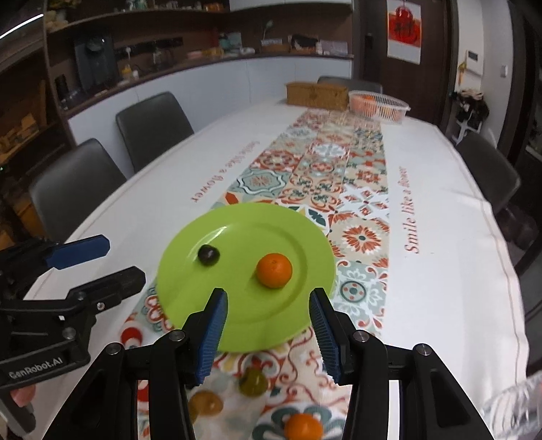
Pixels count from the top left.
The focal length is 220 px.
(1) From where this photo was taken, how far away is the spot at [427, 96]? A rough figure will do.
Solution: Maybe 152cm.
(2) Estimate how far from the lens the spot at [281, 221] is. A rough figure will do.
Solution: Its depth is about 31cm.
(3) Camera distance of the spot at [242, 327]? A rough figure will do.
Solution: 21cm, roughly.
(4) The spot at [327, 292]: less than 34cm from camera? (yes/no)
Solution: Yes
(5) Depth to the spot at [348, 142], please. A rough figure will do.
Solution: 56cm from the camera.
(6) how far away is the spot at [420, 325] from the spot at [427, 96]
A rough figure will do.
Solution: About 231cm, straight-line.
